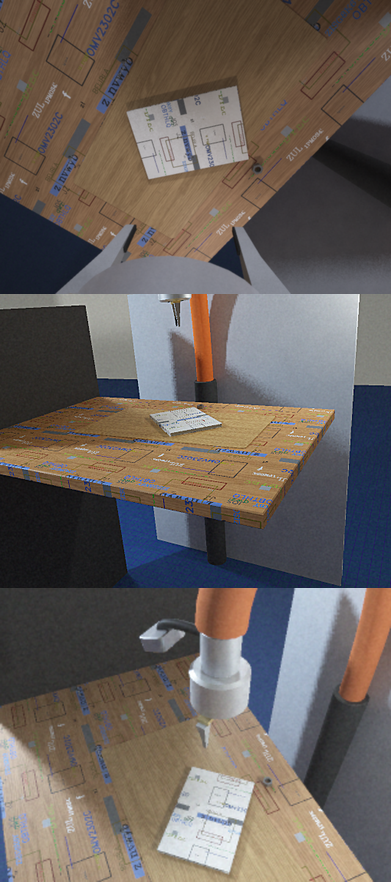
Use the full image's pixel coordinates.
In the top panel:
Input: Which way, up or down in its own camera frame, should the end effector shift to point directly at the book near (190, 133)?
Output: up
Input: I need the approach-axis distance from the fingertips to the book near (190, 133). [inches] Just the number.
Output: 9.6
